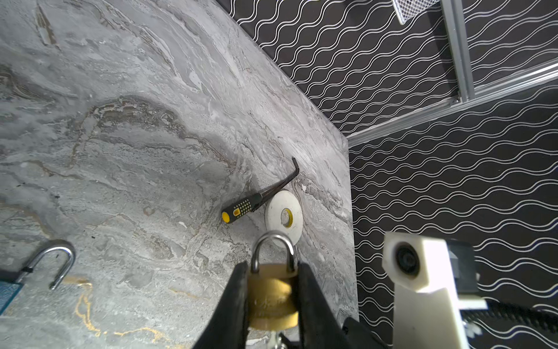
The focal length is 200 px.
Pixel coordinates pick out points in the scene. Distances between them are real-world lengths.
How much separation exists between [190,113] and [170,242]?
201mm

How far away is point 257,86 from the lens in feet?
1.646

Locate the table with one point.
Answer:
(136,151)

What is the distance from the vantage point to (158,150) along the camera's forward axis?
296mm

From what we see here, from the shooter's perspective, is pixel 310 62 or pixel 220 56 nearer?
pixel 220 56

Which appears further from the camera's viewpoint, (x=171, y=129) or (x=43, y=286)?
(x=171, y=129)

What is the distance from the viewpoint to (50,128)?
220mm

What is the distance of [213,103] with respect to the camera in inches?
15.35

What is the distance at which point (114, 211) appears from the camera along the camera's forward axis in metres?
0.243

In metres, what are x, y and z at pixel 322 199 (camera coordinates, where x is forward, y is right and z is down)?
(0.595, 0.145, 0.101)

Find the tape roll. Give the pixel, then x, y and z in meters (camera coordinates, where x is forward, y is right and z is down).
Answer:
(283,216), at (0.452, 0.021, 0.114)

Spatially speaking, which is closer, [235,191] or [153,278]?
[153,278]

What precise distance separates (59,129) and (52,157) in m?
0.032

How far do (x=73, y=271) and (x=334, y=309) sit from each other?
1.775 ft

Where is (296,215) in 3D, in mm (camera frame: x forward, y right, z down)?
(476, 55, 119)

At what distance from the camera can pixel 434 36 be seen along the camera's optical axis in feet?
1.698

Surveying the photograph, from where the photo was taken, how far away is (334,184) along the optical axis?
0.675m

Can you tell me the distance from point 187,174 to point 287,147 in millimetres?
283

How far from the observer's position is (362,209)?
0.753 meters
